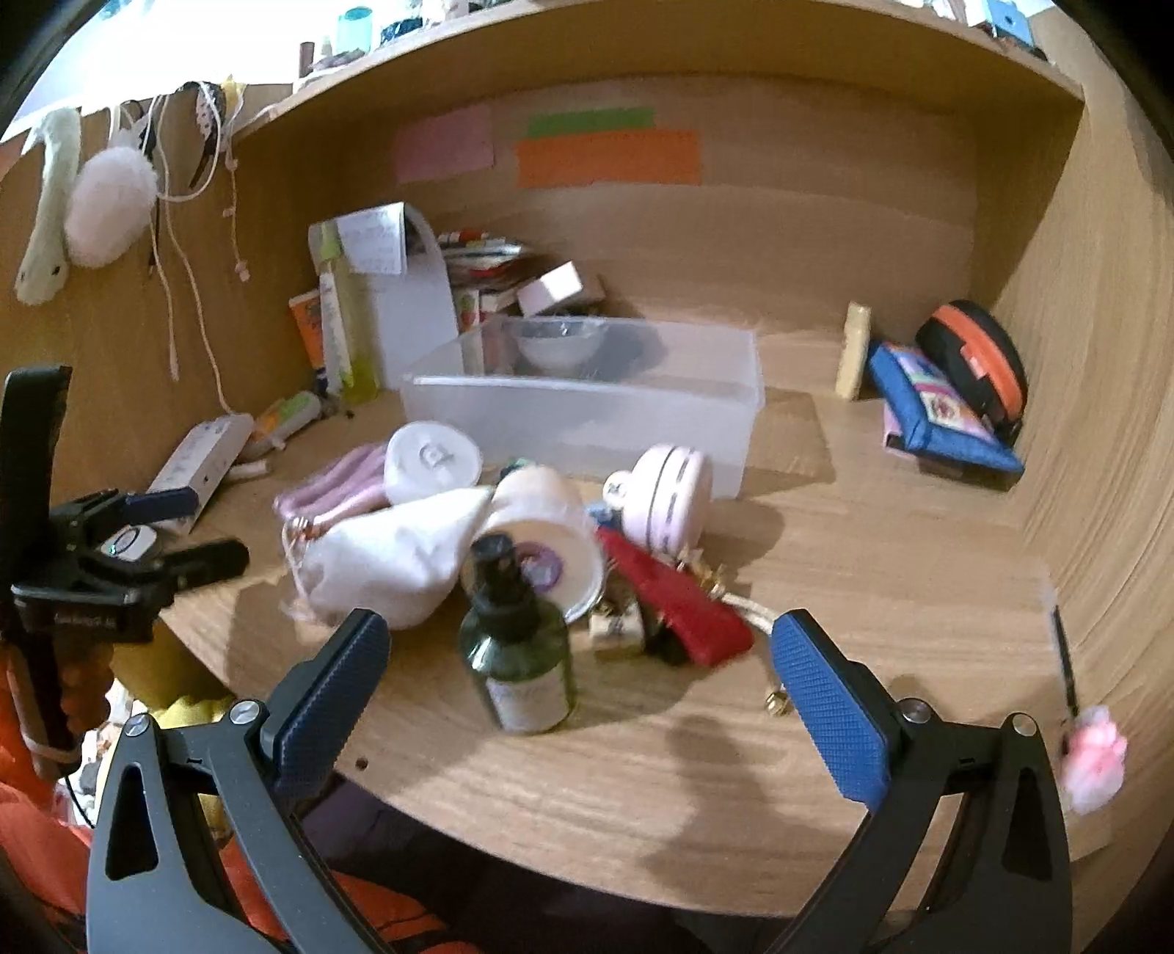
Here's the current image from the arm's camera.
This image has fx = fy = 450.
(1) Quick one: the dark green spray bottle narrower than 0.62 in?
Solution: no
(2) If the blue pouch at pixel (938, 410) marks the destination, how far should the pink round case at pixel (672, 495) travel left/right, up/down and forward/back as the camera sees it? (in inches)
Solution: right by 9.4, up by 2.5 and forward by 2.1
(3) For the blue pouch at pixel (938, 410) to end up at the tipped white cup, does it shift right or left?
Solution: left
